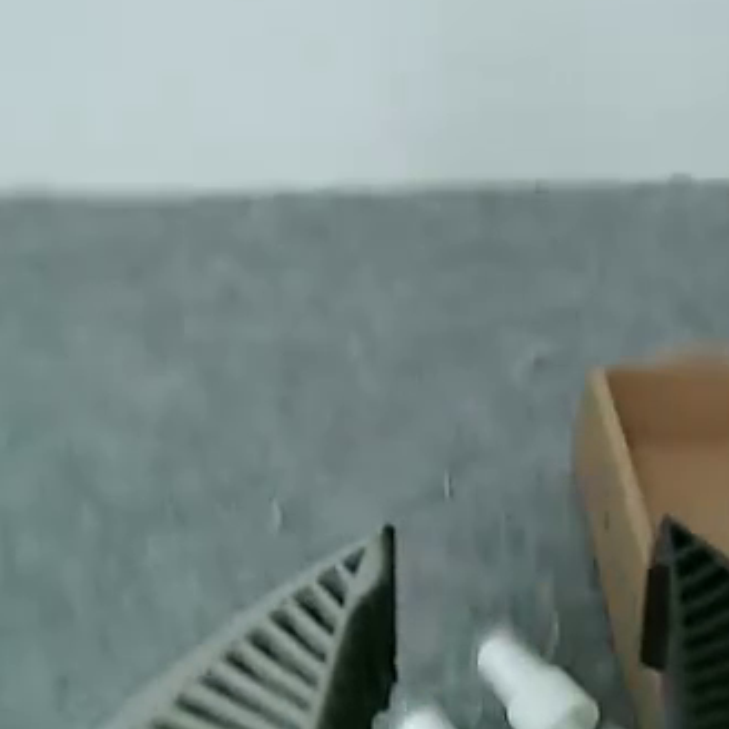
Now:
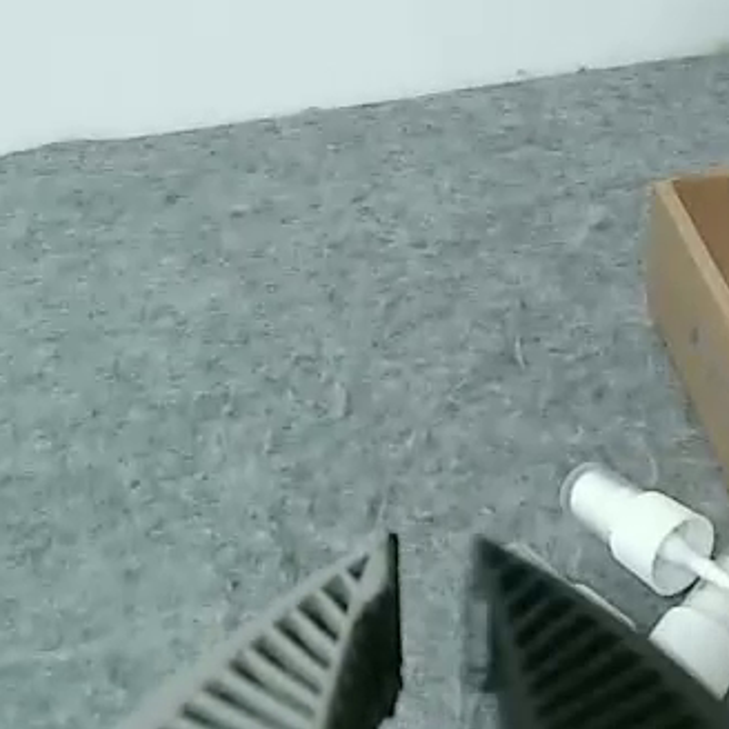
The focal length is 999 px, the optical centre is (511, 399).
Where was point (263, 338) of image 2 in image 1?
[214, 443]
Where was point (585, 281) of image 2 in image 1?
[517, 417]
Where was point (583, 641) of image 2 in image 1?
on the gripper
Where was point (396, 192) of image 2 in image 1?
[354, 296]
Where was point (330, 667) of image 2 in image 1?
on the gripper
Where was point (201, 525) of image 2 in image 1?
[141, 639]
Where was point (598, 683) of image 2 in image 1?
on the gripper
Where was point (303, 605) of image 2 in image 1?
on the gripper
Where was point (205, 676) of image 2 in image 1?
on the gripper
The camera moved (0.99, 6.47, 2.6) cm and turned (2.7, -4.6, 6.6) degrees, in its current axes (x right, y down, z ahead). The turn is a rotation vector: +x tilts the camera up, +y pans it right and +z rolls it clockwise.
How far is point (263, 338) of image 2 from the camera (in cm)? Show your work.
Match in image 1: (214, 443)
Lens distortion: small
Without the rotation = (214, 443) rotated by (-2.7, 4.6, -6.6) degrees = (308, 518)
Disparity in y = 518 - 338 = 180 px
Pixels from centre = 518 - 399 = 119 px
Depth = (focal length × move down - pixels from centre × move ahead) / disparity = (999 × 6.47 - 119 × 2.6) / 180 = (6463.53 - 309.4) / 180 = 6154.13 / 180 = 34.2 cm
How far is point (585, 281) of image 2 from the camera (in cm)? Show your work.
Match in image 1: (517, 417)
Lens distortion: small
Without the rotation = (517, 417) rotated by (-2.7, 4.6, -6.6) degrees = (602, 459)
Disparity in y = 459 - 281 = 178 px
Pixels from centre = 459 - 399 = 60 px
Depth = (focal length × move down - pixels from centre × move ahead) / disparity = (999 × 6.47 - 60 × 2.6) / 178 = (6463.53 - 156) / 178 = 6307.53 / 178 = 35.4 cm
